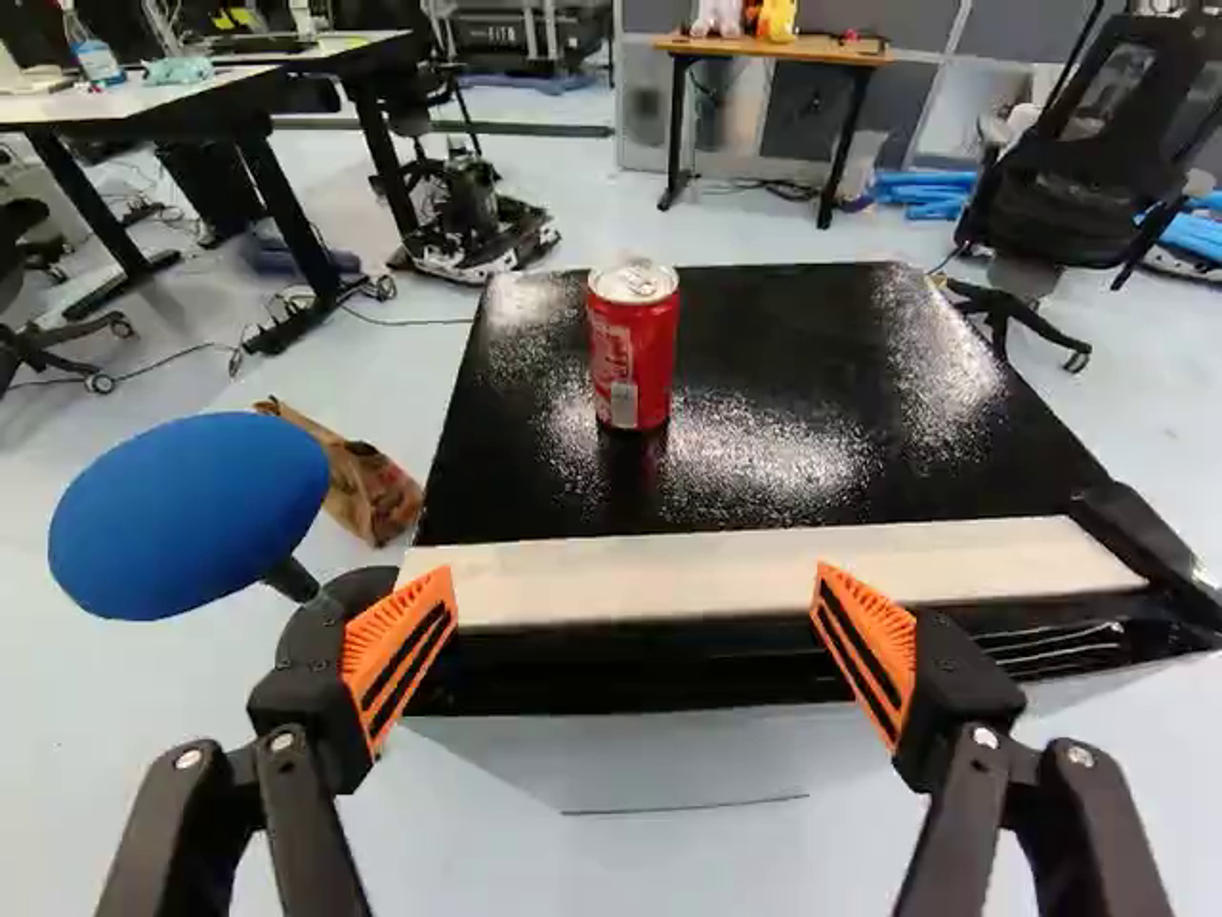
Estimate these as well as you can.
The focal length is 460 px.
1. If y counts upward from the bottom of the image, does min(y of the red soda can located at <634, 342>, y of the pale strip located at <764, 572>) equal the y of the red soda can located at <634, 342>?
no
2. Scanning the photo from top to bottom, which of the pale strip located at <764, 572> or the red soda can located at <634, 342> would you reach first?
the red soda can
